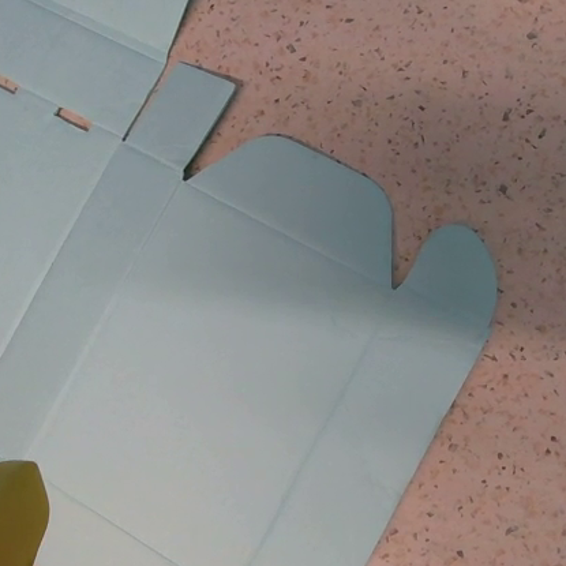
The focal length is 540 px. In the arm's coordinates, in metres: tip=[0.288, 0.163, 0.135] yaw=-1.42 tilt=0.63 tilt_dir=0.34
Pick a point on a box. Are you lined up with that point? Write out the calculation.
Box: at (177, 366)
Going straight down, the gripper lands at: (350, 423)
Offset right in the picture ≈ -0.073 m
Offset up in the picture ≈ 0.023 m
Picture right, in the arm's axes = (cos(yaw), sin(yaw)) = (cos(-1.42), sin(-1.42)) = (0.150, -0.989)
Picture up, in the arm's axes = (-sin(yaw), cos(yaw)) = (0.989, 0.150)
Move = offset right * picture right + offset up * picture up = -0.073 * (0.150, -0.989) + 0.023 * (0.989, 0.150) = (0.012, 0.076) m
Goal = tip + move = (0.288, 0.163) + (0.012, 0.076) = (0.300, 0.239) m
Length of the move = sqrt(0.012^2 + 0.076^2) = 0.077 m
Lined up (within 0.02 m)? 0.077 >= 0.02, so no
